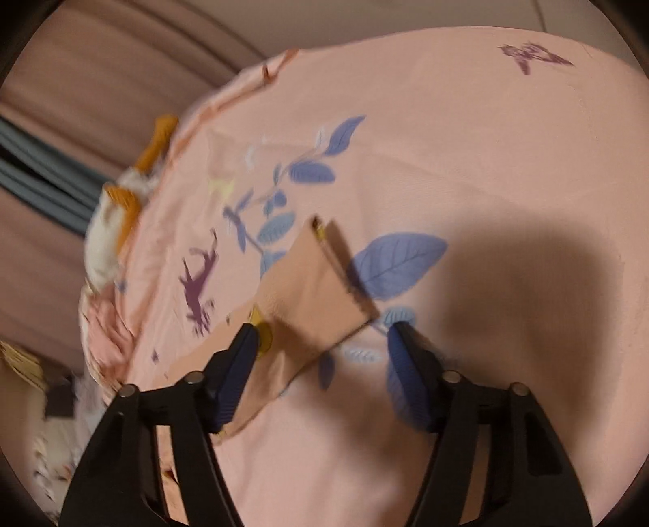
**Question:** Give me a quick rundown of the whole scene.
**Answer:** A black two-fingered gripper is over a pale pink fabric surface printed with leaves and small purple animals. A folded peach-tan piece of cloth with yellow bits lies between the fingers. Brownish drapes with a blue-grey band hang in the background, next to some bunched-up fabric on the left.

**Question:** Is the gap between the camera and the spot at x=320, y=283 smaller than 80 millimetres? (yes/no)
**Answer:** no

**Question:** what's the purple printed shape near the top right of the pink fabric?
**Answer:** a butterfly

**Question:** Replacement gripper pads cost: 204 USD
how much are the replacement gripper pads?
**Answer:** 204 USD

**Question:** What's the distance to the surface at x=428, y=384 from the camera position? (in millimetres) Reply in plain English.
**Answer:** 66 millimetres or so.

